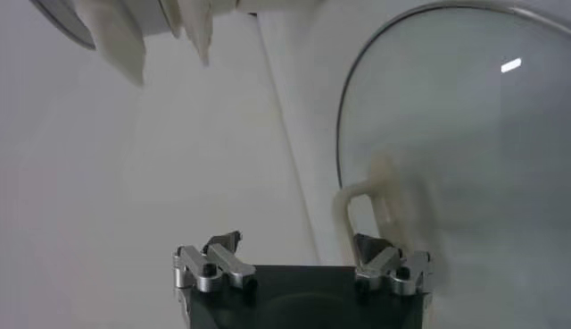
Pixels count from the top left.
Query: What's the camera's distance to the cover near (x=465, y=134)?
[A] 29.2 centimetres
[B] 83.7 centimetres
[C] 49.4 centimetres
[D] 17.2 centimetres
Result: D
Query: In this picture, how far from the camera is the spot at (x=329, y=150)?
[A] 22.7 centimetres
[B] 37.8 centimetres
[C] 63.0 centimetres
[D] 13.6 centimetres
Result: B
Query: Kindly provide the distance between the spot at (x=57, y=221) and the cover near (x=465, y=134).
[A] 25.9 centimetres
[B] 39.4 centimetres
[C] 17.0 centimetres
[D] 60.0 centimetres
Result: D
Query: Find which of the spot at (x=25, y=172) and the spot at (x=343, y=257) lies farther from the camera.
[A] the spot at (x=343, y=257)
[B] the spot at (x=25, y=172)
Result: B
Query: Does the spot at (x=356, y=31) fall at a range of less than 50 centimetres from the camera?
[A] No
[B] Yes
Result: B
